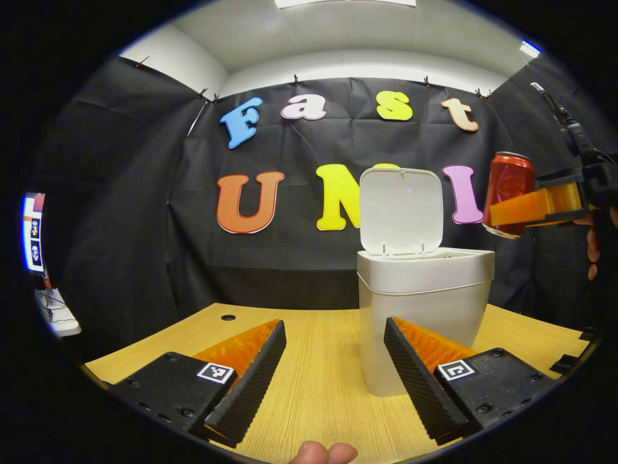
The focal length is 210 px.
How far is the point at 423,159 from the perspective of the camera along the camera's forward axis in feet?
2.575

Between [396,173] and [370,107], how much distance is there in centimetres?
71.2

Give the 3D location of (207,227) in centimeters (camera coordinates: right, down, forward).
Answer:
(-45.9, -2.6, 85.0)

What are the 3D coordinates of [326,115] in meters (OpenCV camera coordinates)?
(0.065, -0.645, 0.851)

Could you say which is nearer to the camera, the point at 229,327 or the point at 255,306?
the point at 229,327

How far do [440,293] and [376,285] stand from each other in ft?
0.276

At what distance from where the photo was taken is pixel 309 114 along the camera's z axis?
0.866m

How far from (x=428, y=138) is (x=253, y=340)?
107.5cm

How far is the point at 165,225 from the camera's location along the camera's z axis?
2.640ft

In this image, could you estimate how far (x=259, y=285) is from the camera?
0.801 metres

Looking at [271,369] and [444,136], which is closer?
[271,369]

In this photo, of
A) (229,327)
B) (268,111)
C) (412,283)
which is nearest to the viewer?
(412,283)

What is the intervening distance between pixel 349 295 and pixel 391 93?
1164 mm

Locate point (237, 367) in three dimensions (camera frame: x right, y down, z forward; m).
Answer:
(-0.040, 0.077, 0.080)

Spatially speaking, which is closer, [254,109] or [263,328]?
[263,328]

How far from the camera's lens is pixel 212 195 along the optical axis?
876 mm

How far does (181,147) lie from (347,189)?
91.6cm

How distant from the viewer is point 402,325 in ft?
0.410

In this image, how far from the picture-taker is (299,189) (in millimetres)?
837

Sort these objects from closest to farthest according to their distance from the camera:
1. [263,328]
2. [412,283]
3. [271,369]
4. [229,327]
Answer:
1. [271,369]
2. [263,328]
3. [412,283]
4. [229,327]

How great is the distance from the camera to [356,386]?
0.279m

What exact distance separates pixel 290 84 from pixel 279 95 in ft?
0.434

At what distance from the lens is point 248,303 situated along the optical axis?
31.81 inches
